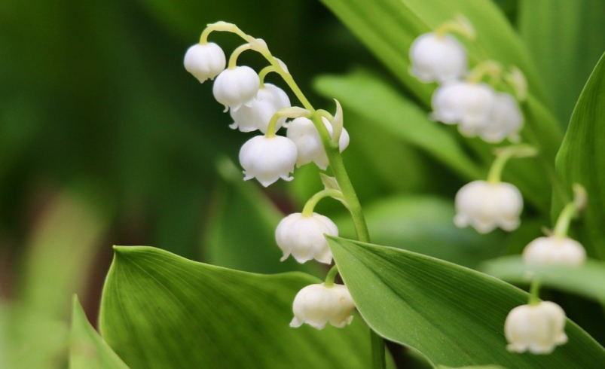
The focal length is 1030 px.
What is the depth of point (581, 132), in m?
0.157
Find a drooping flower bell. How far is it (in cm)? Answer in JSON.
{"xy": [488, 206], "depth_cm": 13.9}
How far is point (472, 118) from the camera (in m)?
0.149
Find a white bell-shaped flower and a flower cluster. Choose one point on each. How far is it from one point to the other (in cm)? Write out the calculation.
White bell-shaped flower: at (322, 306), depth ≈ 13.0 cm
Flower cluster: at (281, 160), depth ≈ 12.6 cm
Gap in the image plane ≈ 1.9 cm
Depth gap = 13.0 - 12.6 = 0.4 cm
Distance = sqrt(gap in the image plane^2 + depth gap^2) = sqrt(1.9^2 + 0.4^2) = 1.9 cm
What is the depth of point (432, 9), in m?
0.195
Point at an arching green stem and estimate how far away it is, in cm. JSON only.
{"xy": [570, 211], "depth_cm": 13.0}
